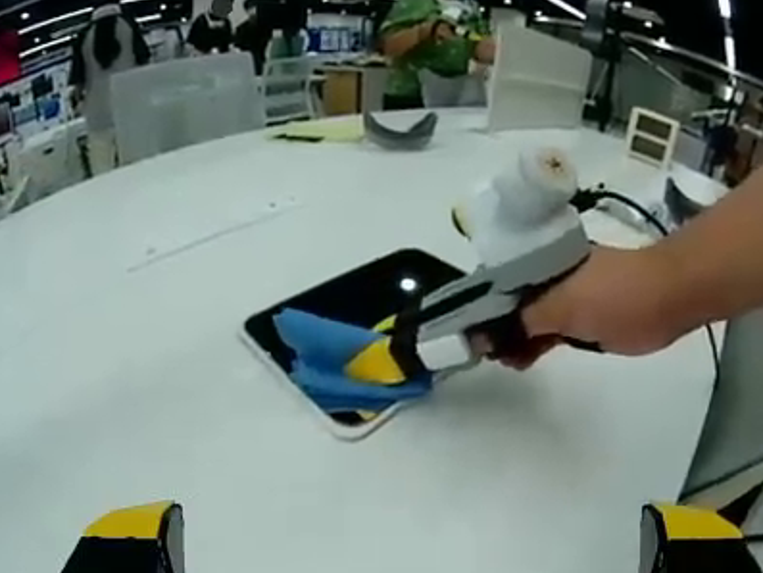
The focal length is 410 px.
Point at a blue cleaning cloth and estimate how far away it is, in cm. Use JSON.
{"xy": [325, 345], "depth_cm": 28.9}
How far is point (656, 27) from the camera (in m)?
4.028
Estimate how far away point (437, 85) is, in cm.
146.2
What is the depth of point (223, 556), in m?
0.199
